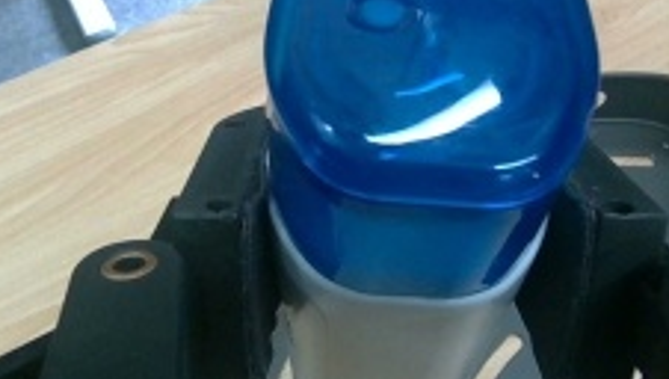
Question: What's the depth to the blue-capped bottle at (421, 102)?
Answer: 7.2 centimetres

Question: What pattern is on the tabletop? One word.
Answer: Woodgrain

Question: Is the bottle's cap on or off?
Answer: It's on

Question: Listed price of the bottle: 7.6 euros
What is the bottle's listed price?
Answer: The bottle's listed price is 7.6 euros.

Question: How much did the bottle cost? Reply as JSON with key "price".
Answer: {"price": "can't tell from the photo"}

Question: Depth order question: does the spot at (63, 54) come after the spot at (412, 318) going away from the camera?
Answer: yes

